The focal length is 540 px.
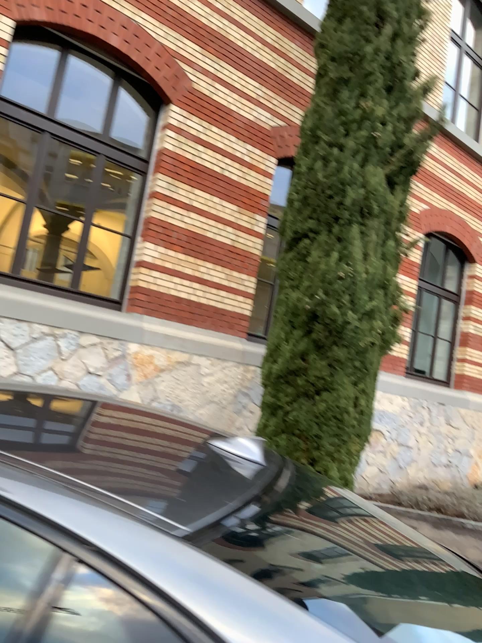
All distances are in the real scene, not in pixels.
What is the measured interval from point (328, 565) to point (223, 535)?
1.43 ft

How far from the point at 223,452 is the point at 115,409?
0.30 metres

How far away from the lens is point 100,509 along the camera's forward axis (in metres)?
0.89

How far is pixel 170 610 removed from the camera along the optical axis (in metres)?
0.77

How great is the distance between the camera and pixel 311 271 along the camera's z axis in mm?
4984

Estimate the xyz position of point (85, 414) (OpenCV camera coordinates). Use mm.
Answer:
(-366, 236, 1265)

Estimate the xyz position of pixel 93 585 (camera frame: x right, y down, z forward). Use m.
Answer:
(-0.22, 0.40, 0.80)

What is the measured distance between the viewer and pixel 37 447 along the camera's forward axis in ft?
3.44

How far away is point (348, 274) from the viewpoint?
16.3 ft

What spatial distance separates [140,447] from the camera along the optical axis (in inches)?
46.6

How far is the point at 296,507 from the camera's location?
1.24 meters

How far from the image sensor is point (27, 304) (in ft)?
16.4

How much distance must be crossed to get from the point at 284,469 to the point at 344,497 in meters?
0.22

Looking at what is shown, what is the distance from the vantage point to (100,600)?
781 mm

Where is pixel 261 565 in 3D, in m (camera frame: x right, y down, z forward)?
(0.04, 0.42, 0.90)
